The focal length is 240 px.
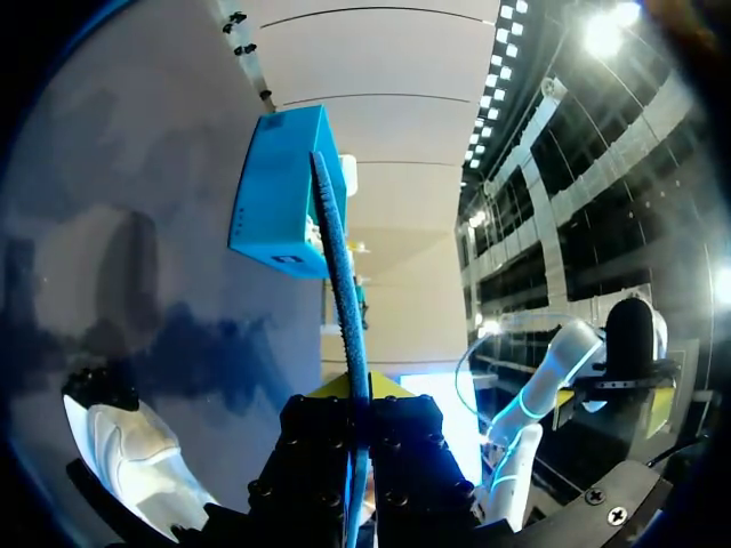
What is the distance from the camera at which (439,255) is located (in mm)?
2584

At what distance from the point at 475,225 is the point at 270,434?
25.239 ft

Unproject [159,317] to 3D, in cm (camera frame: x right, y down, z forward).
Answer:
(-23.8, 4.5, 20.4)

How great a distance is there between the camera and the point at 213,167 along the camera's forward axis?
288mm

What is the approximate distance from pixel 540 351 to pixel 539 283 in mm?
1541

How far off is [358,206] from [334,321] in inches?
58.70

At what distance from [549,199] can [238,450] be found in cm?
600.5

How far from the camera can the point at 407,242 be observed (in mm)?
2661

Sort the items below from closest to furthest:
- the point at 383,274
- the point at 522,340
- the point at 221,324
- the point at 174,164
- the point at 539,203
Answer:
the point at 174,164 < the point at 221,324 < the point at 383,274 < the point at 539,203 < the point at 522,340

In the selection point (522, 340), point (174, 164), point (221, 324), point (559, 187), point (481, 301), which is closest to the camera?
point (174, 164)

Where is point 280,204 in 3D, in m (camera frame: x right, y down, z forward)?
(-0.132, -0.119, 0.355)

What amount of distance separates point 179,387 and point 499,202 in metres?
7.321

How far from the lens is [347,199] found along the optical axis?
2605 millimetres

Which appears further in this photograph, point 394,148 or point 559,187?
point 559,187

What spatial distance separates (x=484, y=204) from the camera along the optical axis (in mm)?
6602

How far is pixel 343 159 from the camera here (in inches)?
84.87

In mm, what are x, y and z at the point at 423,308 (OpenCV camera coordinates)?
(600, 294, 2369)

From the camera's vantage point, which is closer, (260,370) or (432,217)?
(260,370)

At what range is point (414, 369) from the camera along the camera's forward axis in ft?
7.093

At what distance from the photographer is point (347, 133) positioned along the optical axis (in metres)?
1.942

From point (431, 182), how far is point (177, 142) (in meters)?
2.495

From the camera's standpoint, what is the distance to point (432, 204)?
8.319 feet

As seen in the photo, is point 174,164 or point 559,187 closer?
point 174,164
